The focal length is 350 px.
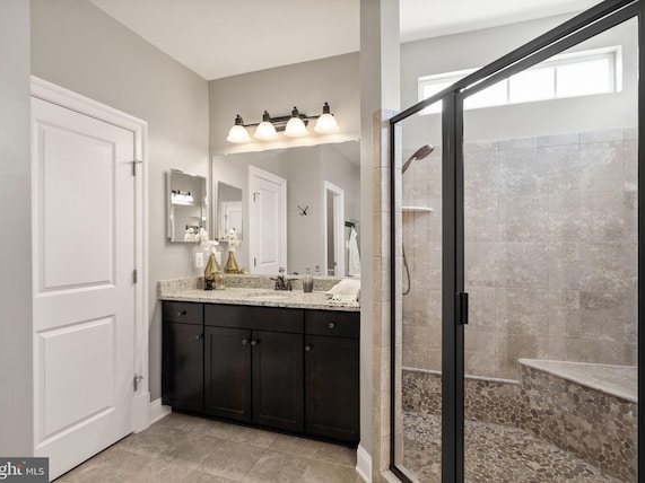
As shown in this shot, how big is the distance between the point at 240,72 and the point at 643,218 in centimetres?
293

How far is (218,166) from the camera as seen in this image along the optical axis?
3.10m

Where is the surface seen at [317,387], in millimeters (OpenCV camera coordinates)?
(-26, 910, 2189)

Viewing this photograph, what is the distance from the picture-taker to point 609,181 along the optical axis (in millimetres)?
1308

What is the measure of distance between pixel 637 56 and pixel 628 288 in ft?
2.04

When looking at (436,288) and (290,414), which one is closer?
(436,288)

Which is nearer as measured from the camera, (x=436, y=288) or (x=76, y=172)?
(x=436, y=288)

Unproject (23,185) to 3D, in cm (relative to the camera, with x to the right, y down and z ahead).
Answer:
(-100, -19, 121)

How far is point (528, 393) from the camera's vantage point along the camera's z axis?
5.87ft

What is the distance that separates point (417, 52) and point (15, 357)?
2923 mm

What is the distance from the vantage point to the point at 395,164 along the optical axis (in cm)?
183

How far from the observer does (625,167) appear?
1.05m

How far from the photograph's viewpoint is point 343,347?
214cm

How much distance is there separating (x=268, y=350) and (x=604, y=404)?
5.75ft

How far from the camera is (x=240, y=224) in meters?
3.01

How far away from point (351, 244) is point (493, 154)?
1.14 metres

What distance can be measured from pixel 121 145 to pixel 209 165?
2.83 ft

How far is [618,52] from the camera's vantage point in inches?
40.5

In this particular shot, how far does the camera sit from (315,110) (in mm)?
2793

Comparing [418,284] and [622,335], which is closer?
[622,335]

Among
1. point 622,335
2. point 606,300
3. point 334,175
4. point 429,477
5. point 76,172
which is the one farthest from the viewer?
point 334,175

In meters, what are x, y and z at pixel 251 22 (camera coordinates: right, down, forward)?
(-0.46, -1.43, 2.30)

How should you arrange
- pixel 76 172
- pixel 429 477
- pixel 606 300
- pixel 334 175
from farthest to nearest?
pixel 334 175
pixel 76 172
pixel 429 477
pixel 606 300
